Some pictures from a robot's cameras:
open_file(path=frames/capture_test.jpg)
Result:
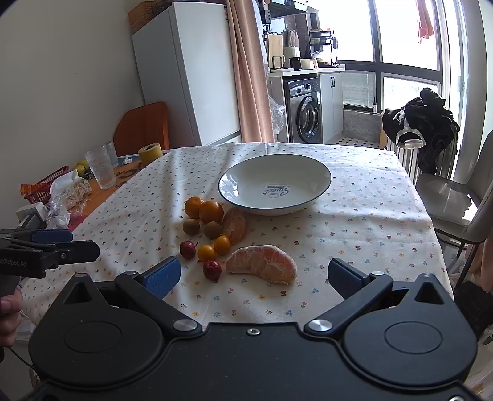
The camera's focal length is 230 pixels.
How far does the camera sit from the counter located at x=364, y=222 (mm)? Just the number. 334
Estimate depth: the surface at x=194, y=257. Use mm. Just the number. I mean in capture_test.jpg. 327
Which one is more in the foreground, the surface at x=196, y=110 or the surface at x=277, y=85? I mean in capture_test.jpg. surface at x=196, y=110
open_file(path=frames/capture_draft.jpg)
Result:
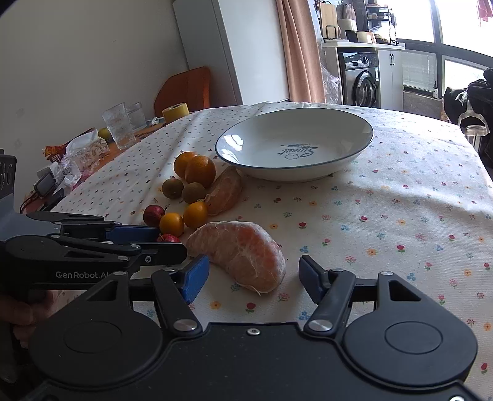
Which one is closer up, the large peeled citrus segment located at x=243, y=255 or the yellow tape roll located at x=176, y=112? large peeled citrus segment
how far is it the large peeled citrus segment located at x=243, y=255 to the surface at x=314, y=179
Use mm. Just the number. 128
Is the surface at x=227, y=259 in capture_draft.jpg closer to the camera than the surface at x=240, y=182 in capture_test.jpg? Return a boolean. true
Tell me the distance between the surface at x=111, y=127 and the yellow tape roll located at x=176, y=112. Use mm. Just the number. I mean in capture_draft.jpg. 202
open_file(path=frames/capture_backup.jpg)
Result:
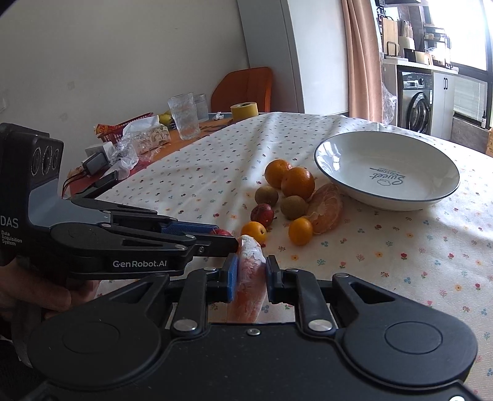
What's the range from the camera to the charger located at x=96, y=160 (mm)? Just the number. 530
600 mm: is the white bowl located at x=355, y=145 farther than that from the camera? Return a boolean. false
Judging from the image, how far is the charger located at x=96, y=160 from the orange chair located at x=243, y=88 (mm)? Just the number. 1003
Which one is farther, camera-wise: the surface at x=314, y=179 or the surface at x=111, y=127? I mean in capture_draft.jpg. surface at x=111, y=127
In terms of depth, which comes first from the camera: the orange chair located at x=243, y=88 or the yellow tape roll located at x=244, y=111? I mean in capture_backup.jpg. yellow tape roll
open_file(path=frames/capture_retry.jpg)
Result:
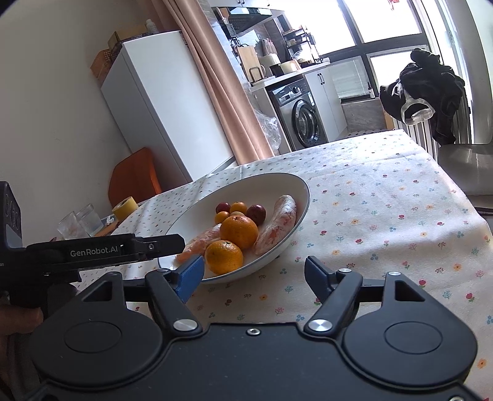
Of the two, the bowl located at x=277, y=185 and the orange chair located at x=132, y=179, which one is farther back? orange chair
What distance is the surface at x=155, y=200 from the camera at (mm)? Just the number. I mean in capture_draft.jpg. 284
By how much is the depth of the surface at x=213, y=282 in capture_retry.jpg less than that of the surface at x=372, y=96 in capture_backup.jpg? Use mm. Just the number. 909
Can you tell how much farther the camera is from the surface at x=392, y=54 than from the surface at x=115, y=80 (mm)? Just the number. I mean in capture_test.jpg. 720
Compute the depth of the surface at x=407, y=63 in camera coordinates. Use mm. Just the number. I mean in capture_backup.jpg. 1148
